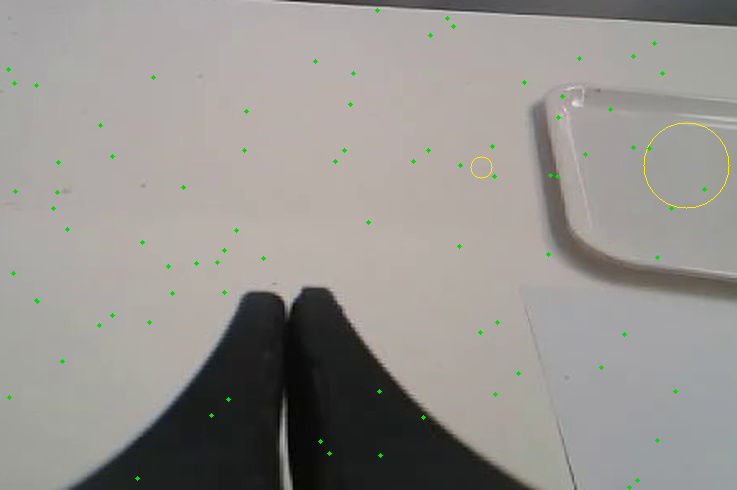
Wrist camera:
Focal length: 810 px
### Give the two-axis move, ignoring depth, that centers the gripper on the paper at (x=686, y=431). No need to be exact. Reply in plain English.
The alignment correction needed for the paper at (x=686, y=431) in the end effector's frame is 6 inches to the right and 6 inches down.

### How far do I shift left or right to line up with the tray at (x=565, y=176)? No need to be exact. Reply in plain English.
The lateral move that lines the hand up with the tray at (x=565, y=176) is 6 inches to the right.

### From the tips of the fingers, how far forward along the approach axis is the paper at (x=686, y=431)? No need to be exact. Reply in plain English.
The axial distance from the jaws to the paper at (x=686, y=431) is 7 inches.

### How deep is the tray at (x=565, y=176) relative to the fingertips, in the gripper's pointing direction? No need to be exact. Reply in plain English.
The forward offset of the tray at (x=565, y=176) from the gripper's fingertips along the approach axis is 13 inches.

